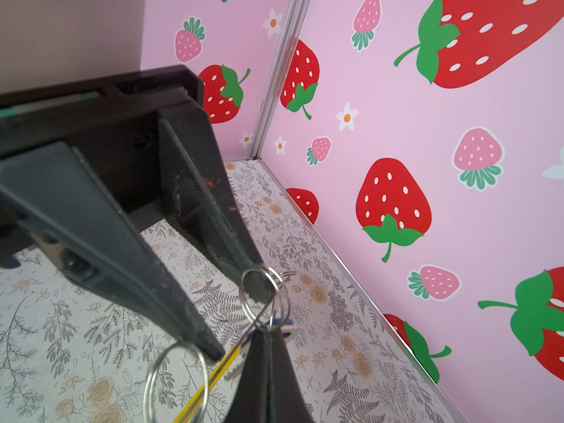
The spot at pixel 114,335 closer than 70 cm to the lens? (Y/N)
Y

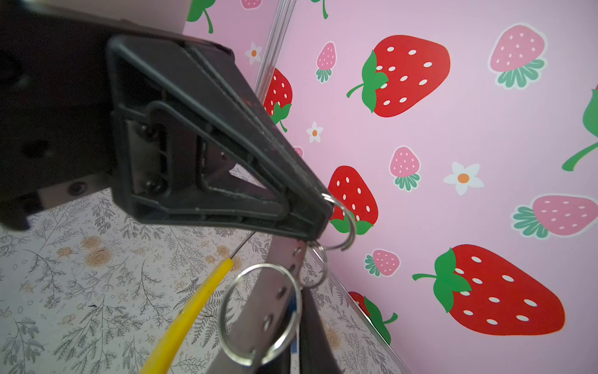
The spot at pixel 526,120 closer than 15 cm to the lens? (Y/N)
N

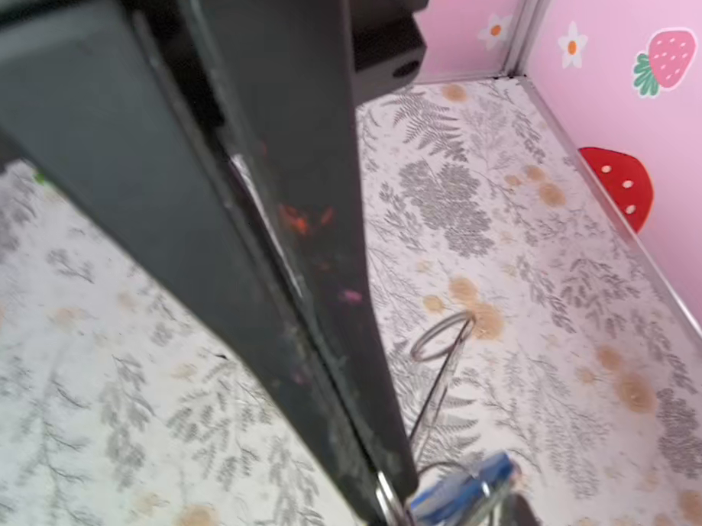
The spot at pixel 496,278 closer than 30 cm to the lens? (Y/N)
N

